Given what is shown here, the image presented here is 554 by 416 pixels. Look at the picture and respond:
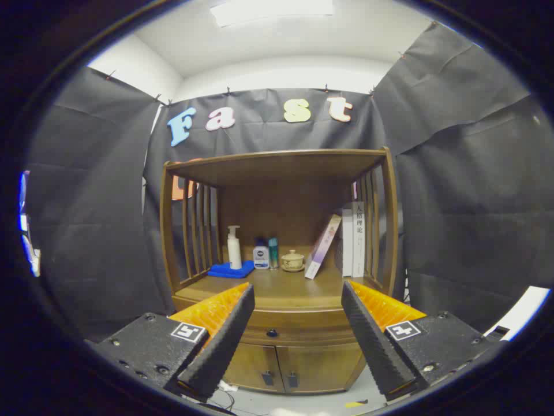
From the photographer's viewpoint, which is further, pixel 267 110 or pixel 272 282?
pixel 267 110

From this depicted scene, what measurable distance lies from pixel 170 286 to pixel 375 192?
2.024 feet

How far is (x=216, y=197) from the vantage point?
71.8 cm

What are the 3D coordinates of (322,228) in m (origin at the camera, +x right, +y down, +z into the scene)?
(0.161, 0.084, 0.647)

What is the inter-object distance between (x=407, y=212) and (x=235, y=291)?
1091 millimetres

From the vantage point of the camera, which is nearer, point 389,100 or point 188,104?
point 389,100

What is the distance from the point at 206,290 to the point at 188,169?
1.245 ft

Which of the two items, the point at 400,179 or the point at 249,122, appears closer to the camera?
the point at 400,179

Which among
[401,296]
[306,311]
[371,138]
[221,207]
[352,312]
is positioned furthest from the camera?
[371,138]

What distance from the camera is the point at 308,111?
3.824 feet

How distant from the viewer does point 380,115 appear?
105.8 centimetres

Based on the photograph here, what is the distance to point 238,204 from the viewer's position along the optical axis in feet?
2.411

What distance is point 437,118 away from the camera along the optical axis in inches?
20.36

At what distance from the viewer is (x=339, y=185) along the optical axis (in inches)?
27.28

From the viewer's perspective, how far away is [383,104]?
970mm

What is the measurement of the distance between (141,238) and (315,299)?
3.900ft

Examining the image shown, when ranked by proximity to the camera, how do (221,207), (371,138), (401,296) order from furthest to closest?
(371,138) → (401,296) → (221,207)

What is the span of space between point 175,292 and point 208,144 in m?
1.098

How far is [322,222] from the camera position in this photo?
0.693 meters

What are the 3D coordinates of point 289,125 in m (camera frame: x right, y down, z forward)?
(0.076, -0.651, 1.163)

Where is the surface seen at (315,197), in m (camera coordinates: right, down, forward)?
(0.146, -0.047, 0.702)

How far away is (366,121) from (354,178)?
0.868 meters

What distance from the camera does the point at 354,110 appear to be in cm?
112.5
